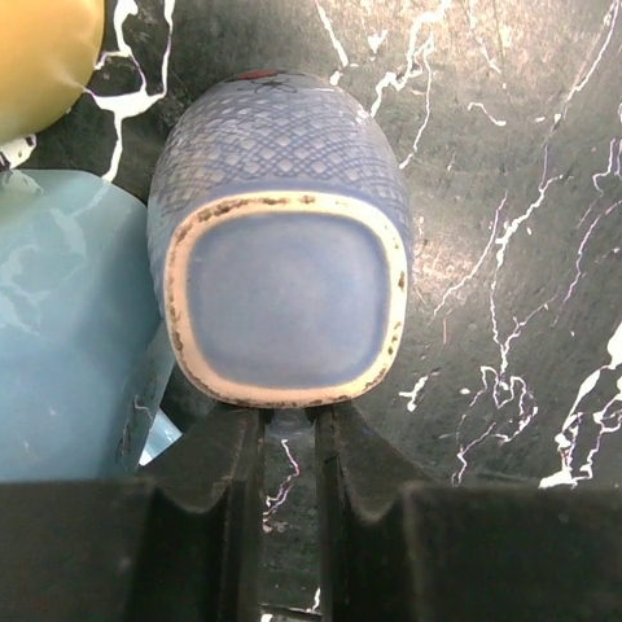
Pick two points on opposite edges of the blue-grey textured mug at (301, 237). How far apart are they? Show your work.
Physical size: about 4.8 cm
Opposite edges: (149, 246), (409, 231)
Apparent size = sqrt((409 - 149)^2 + (246 - 231)^2) = 260 px
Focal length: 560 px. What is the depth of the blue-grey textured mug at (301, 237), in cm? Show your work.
Distance = focal length * physical size / apparent size = 560 * 4.8 / 260 = 10.3 cm
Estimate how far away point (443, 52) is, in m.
0.161
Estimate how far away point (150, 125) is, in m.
0.166
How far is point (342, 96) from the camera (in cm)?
12.7
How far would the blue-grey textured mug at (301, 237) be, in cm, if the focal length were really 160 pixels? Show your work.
Distance = focal length * physical size / apparent size = 160 * 4.8 / 260 = 3.0 cm
